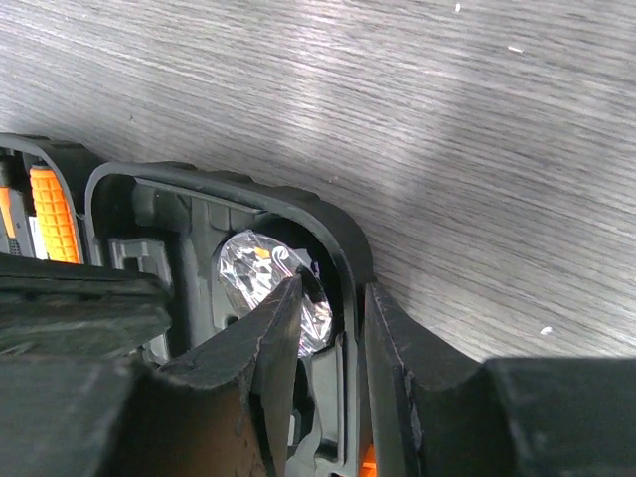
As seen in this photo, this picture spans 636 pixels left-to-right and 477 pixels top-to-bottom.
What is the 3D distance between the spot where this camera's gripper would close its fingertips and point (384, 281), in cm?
3.0

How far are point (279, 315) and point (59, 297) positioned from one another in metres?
0.064

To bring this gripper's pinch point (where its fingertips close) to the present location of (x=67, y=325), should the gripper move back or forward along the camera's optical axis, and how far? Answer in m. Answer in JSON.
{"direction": "back", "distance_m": 0.034}

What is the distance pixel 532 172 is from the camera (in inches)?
5.12

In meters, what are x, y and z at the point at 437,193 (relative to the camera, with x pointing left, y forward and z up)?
(-0.042, 0.148, 0.016)

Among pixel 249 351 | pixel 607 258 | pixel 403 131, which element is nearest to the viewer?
pixel 249 351

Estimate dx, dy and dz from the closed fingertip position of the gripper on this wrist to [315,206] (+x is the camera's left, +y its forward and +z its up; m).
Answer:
(0.006, 0.003, 0.029)

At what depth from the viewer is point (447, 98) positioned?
13.7cm

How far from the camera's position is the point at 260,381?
0.242ft

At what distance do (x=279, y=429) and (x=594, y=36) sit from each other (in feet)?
0.428

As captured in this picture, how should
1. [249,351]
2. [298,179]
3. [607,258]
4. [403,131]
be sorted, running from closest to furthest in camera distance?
[249,351] → [607,258] → [403,131] → [298,179]

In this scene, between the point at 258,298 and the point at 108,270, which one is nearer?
the point at 108,270

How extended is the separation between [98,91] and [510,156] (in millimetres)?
205

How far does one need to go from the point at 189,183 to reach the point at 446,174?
95 mm

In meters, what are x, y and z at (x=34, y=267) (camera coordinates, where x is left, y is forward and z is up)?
(0.077, 0.119, -0.008)

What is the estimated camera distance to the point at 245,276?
0.164m

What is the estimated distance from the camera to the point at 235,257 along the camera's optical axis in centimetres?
16.4

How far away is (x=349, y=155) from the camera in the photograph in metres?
0.162

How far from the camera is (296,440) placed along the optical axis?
0.179m

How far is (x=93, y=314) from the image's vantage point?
122mm

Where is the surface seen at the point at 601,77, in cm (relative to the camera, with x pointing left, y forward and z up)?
(-7.8, 11.4, 4.5)

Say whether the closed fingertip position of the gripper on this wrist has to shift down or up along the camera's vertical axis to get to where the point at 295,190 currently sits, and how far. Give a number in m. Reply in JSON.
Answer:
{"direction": "up", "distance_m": 0.036}

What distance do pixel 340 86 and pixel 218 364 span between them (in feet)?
0.375

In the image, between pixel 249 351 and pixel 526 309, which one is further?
pixel 526 309

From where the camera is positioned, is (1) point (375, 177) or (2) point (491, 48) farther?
(1) point (375, 177)

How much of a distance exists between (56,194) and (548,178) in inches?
8.64

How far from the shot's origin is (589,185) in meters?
0.123
